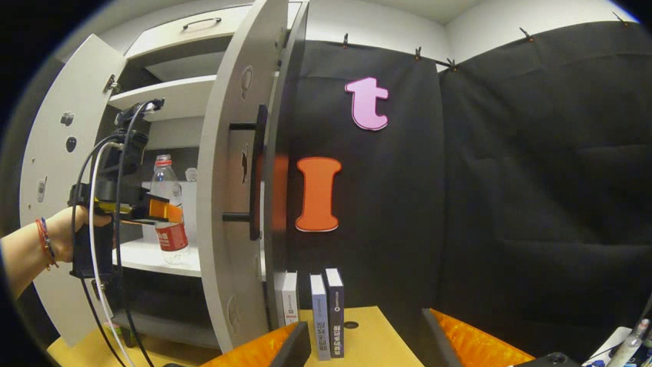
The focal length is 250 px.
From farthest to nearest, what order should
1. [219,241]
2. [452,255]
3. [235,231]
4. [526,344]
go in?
[452,255] > [526,344] > [235,231] > [219,241]

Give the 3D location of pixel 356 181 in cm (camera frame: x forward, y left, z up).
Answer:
(94.5, -11.8, 1.1)

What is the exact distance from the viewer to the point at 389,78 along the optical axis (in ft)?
3.33

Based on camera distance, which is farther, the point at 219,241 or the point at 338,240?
the point at 338,240

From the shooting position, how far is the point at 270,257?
42.2 cm

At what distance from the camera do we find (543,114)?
57.8 cm

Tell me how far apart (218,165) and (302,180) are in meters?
0.71

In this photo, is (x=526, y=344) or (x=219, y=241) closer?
(x=219, y=241)

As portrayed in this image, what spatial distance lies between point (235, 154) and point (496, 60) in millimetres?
1144

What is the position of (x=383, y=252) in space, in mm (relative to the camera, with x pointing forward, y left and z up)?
(929, -230, -315)

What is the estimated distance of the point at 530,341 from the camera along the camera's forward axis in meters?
0.46

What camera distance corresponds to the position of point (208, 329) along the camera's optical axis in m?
0.47

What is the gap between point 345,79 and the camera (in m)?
0.99

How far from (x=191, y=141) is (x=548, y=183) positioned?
3.938 ft

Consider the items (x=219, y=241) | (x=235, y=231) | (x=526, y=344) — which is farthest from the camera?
(x=526, y=344)

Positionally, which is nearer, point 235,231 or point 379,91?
point 235,231

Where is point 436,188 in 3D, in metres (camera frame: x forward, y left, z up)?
(0.973, -0.467, -0.013)

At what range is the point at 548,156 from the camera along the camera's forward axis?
0.57 meters

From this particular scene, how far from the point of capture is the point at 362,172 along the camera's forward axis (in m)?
0.95

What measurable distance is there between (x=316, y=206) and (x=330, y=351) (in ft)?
1.89

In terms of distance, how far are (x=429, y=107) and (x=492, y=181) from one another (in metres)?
0.48

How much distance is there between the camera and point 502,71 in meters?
0.74

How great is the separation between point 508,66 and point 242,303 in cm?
122.3
